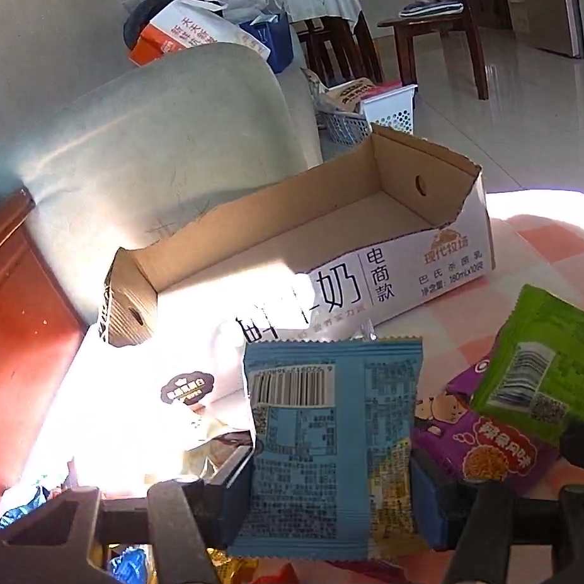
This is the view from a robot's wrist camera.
Operator: gripper aperture needed for the blue packet?
Robot: For the blue packet, the width is 5.0 cm.
Operator: Estimate the camera's range to the blue packet.
Robot: From the viewpoint of this photo, the blue packet is 14.9 cm away.
